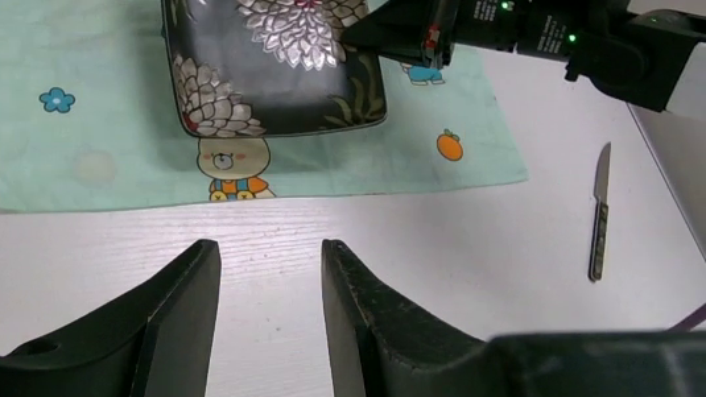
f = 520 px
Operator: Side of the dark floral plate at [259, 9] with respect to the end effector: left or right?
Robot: To center on the dark floral plate, the arm must translate left.
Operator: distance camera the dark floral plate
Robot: The estimated depth of the dark floral plate from the camera is 0.452 m.
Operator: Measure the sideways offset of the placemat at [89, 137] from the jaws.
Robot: The off-center distance of the placemat from the gripper centerline is 0.156 m to the left.
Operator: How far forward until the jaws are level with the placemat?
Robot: The placemat lies ahead of the gripper tips, along the gripper axis, by 0.220 m.
